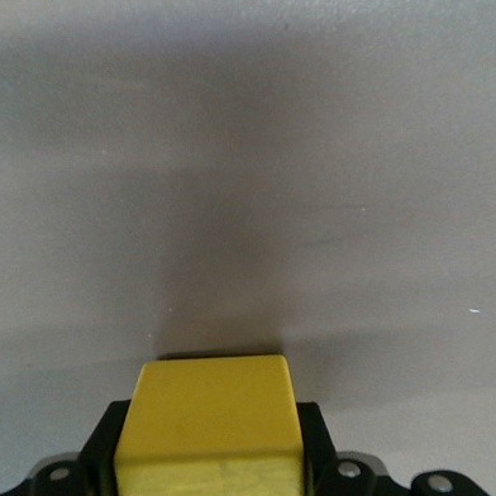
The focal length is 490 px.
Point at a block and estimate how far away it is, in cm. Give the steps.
Location: (209, 447)
Edges: (115, 451), (303, 451)
Apparent size = 303 - 115 = 188 px
Real size ≈ 4.8 cm
Distance = focal length · real size / apparent size = 490 · 4.8 / 188 = 12.5 cm
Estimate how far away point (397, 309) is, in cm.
15.8
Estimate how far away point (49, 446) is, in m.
0.19
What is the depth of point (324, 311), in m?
0.16
